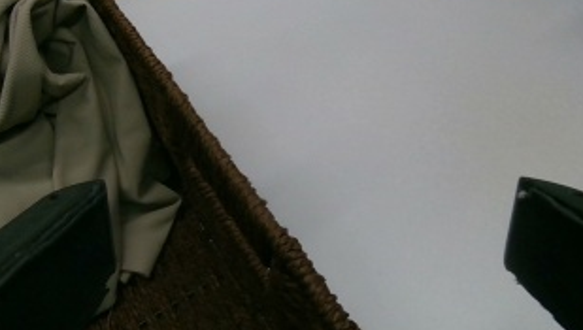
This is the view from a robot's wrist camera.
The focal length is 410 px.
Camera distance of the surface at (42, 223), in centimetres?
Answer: Roughly 6.7 cm.
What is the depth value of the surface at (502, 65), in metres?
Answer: I'd estimate 0.368 m.
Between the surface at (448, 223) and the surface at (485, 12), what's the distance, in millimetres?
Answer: Around 243 mm.
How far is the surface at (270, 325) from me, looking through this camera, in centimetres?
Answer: Roughly 22.5 cm.
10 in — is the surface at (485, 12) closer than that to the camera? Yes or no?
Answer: No
